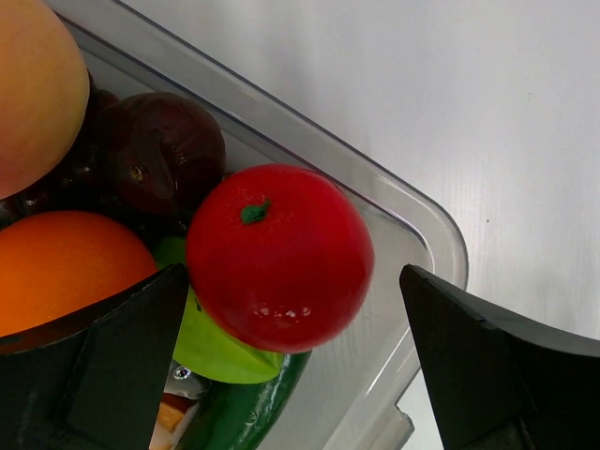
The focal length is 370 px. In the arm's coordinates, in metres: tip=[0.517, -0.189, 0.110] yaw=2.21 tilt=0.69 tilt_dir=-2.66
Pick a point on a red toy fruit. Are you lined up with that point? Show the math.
Red toy fruit: at (279, 255)
Spot straight below the gripper: (296, 275)
Error right in the image ≈ -0.009 m
Error up in the image ≈ 0.015 m
Image right, in the arm's axes = (cos(yaw), sin(yaw)) = (cos(2.21), sin(2.21)) = (-0.597, 0.803)
Image up, in the arm's axes = (-sin(yaw), cos(yaw)) = (-0.803, -0.597)
Move = error right × image right + error up × image up = -0.009 × (-0.597, 0.803) + 0.015 × (-0.803, -0.597) = (-0.007, -0.016) m
Target = tip + move = (0.517, -0.189) + (-0.007, -0.016) = (0.510, -0.205) m
Distance to move = √((-0.007)² + (-0.016)²) = 0.017 m
Lined up (within 0.02 m)? 0.017 < 0.02, so yes
